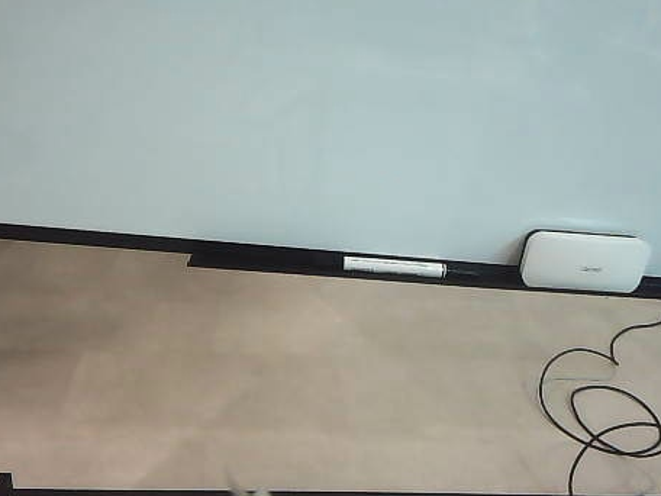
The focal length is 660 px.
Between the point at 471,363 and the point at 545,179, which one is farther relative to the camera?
the point at 471,363

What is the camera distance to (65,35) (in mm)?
571

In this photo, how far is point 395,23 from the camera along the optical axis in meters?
0.584

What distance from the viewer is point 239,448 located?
137.0cm

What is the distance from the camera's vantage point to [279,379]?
5.223 feet

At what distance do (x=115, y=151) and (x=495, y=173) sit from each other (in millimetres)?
364

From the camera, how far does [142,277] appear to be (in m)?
1.955

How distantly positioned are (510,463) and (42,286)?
132.3cm

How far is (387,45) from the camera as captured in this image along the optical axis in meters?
0.592

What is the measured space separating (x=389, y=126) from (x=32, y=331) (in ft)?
4.448

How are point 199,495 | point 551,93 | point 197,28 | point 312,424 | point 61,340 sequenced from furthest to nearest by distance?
point 61,340, point 312,424, point 199,495, point 551,93, point 197,28

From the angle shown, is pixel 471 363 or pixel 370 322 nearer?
pixel 471 363

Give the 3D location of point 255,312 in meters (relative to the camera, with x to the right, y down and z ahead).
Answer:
(-0.211, 0.182, 1.854)

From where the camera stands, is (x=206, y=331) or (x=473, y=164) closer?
(x=473, y=164)

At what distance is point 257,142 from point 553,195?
302 millimetres

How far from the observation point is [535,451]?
1453 millimetres

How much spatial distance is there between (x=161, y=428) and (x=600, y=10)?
1.175 meters

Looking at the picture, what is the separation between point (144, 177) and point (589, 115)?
0.429 meters

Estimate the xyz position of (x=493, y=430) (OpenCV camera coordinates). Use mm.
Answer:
(377, 421, 1506)

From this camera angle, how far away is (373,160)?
63.8 cm

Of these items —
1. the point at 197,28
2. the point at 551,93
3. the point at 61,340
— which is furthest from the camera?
the point at 61,340

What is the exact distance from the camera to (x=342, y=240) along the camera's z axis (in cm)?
67.3

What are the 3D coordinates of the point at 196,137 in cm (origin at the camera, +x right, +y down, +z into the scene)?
(-12.4, -10.3, 61.7)
